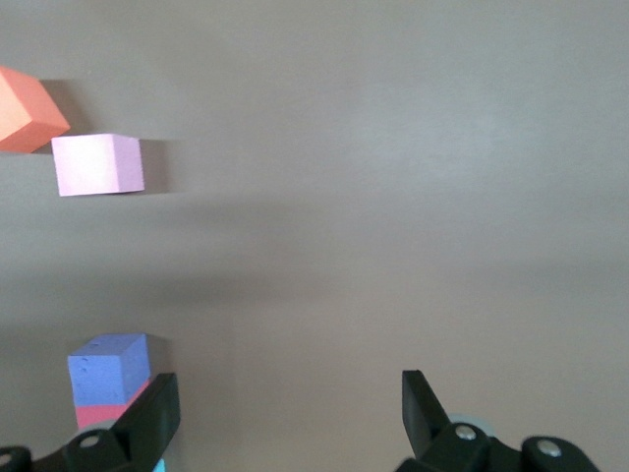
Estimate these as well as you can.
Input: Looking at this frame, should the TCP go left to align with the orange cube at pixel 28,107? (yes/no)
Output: yes
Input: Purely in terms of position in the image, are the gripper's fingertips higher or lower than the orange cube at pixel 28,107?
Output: lower
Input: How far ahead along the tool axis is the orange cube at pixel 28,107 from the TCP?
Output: approx. 24.3 cm
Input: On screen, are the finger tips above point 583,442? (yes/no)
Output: yes
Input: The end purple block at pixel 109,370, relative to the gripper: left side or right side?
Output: left
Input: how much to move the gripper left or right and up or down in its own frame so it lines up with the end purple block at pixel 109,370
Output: 21.7 cm to the left, 11.6 cm down
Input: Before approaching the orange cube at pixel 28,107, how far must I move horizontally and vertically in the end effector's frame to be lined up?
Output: 28.1 cm to the left, 16.5 cm up
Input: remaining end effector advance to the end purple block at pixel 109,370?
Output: approx. 24.5 cm
